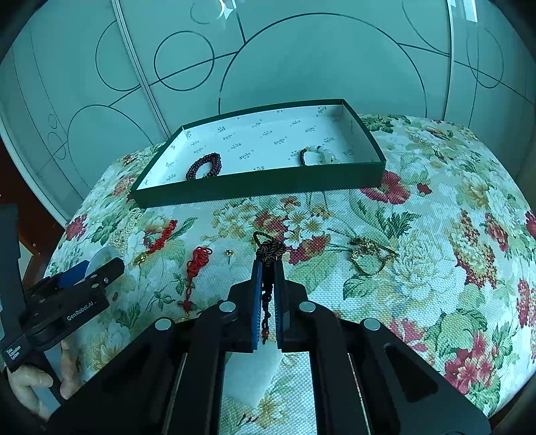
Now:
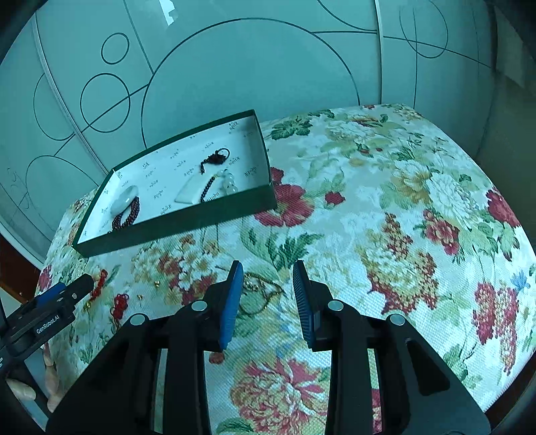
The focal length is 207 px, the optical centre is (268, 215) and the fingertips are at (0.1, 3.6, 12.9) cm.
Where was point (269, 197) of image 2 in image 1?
[378, 174]
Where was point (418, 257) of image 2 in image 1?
[483, 247]
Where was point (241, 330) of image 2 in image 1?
[359, 290]
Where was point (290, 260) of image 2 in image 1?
[398, 231]
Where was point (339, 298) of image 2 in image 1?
[437, 267]
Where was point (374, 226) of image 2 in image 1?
[454, 216]
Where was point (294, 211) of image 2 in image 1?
[395, 192]
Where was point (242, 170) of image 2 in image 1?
[339, 149]
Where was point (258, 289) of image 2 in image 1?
[374, 253]
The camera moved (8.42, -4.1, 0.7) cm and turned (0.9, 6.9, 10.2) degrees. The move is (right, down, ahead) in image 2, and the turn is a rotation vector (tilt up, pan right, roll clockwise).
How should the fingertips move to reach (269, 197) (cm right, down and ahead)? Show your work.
Same point in image 1: (378, 174)
Lens distortion: too large to triangulate
Depth: about 20.1 cm
Right of the camera = (x - centre x) * depth / focal length = (269 - 268) * 20.1 / 207 = 0.1 cm
Down from the camera = (y - centre y) * depth / focal length = (197 - 215) * 20.1 / 207 = -1.7 cm
From the fingertips = (right, down, depth) - fingertips = (0.1, -1.7, 20.1) - (0.1, 3.6, 12.9) = (0.0, -5.3, 7.2) cm
Would the fingertips close on that exact spot? no
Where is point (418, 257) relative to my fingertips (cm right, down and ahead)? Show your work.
Same point in image 1: (483, 247)
Lens distortion: too large to triangulate
Depth: about 14.4 cm
Right of the camera: about 13.2 cm
Down from the camera: about 3.6 cm
From the fingertips = (right, down, depth) - fingertips = (13.2, 3.6, 14.4) - (0.1, 3.6, 12.9) = (13.1, 0.0, 1.5) cm
Would the fingertips close on that exact spot? no
